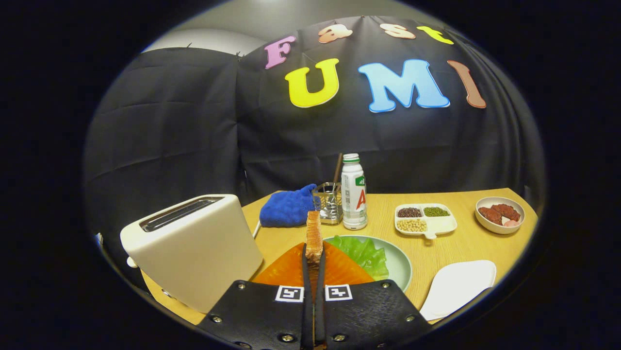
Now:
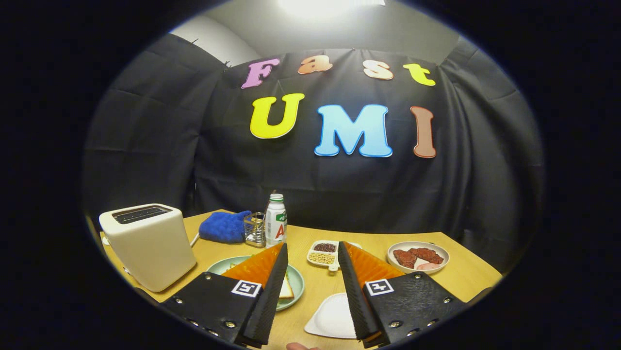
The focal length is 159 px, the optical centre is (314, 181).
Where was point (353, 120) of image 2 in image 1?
[399, 75]
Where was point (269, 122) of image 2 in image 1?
[311, 90]
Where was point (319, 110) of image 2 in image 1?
[360, 69]
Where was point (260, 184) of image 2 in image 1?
[317, 155]
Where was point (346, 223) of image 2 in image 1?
[418, 184]
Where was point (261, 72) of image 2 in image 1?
[280, 50]
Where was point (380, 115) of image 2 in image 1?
[424, 68]
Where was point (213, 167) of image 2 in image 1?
[261, 149]
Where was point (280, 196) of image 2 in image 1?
[355, 155]
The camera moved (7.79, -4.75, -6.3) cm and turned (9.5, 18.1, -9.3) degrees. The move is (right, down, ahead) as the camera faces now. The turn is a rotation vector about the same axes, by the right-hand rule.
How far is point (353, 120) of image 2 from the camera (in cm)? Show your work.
In image 1: (399, 75)
Lens distortion: too large to triangulate
Depth ~ 68.0 cm
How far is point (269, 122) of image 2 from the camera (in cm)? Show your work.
In image 1: (311, 90)
Lens distortion: too large to triangulate
Depth ~ 77.9 cm
